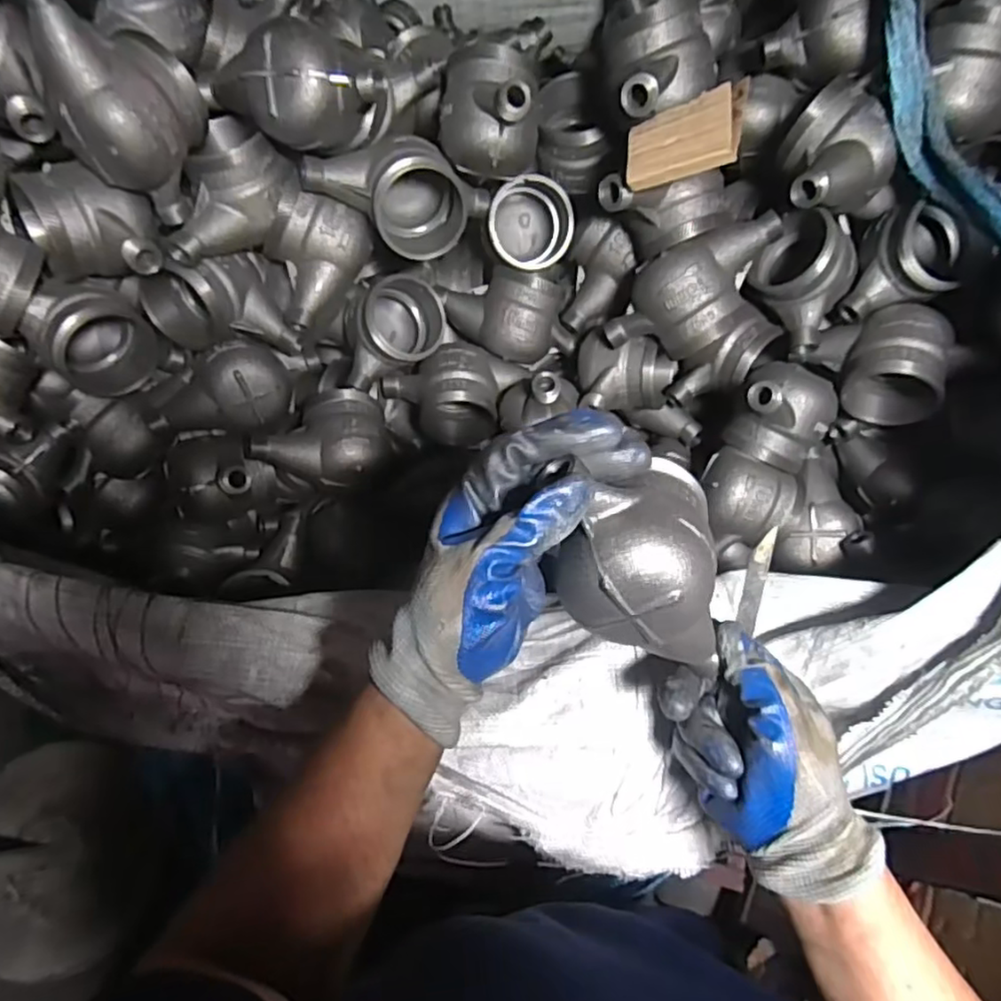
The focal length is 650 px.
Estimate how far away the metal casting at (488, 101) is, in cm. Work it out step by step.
Edge pixels: (486, 38), (486, 180)
True size ~ 11.8 cm
Apparent size = 180 - 38 = 142 px
Distance = focal length * true size / apparent size = 650 * 11.8 / 142 = 54.0 cm
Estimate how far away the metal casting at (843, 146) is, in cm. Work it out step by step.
Edge pixels: (838, 77), (838, 214)
True size ~ 11.3 cm
Apparent size = 214 - 77 = 137 px
Distance = focal length * true size / apparent size = 650 * 11.3 / 137 = 53.6 cm
